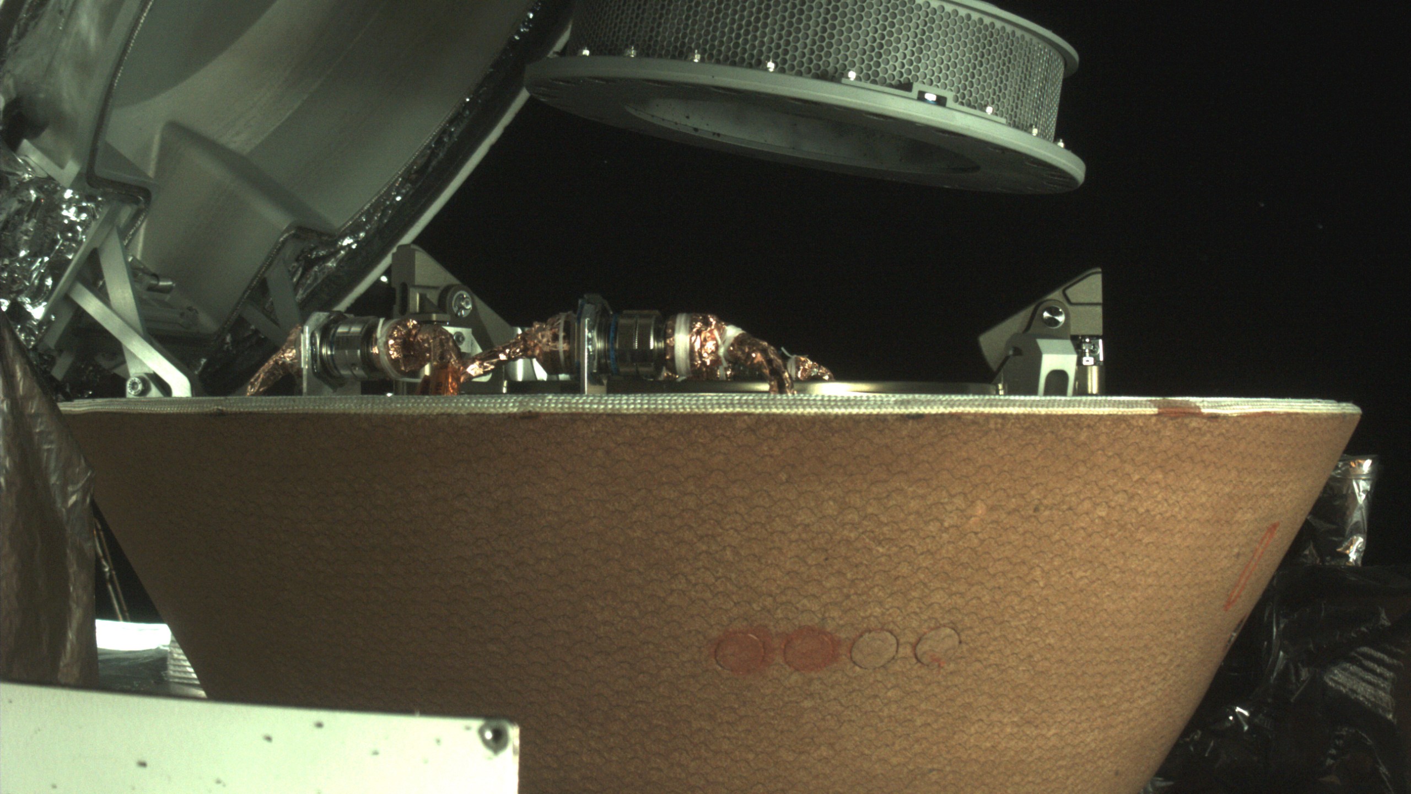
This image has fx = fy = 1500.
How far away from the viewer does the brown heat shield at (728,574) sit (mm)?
approximately 881 millimetres
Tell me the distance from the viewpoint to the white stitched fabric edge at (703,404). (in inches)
approximately 33.2 inches
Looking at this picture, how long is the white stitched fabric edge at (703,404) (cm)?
approximately 73.9 centimetres
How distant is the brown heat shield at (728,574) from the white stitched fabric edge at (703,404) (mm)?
approximately 108 millimetres
